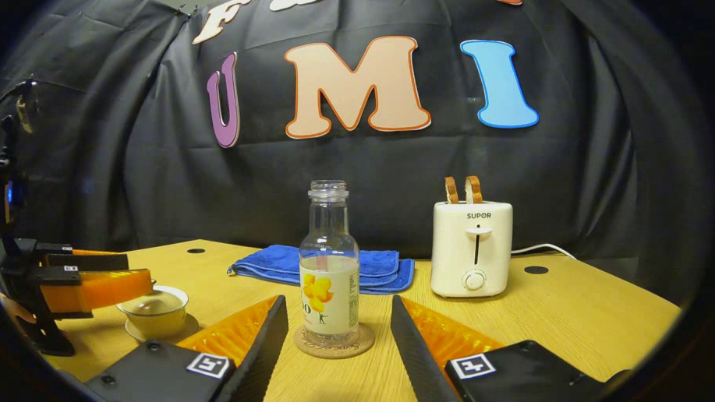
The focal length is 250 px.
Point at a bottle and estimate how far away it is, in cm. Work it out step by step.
Pixel: (329, 248)
Edge pixels: (299, 263), (359, 263)
Size in pixels = 359 - 299 = 60 px
Physical size ~ 5.7 cm
Depth = focal length * physical size / size in pixels = 250 * 5.7 / 60 = 23.8 cm
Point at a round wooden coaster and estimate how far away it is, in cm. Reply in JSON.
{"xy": [366, 337], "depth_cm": 25.0}
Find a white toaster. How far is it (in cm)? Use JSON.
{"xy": [471, 232], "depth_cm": 32.2}
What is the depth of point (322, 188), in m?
0.238
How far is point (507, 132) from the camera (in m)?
0.504
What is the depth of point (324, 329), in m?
0.223
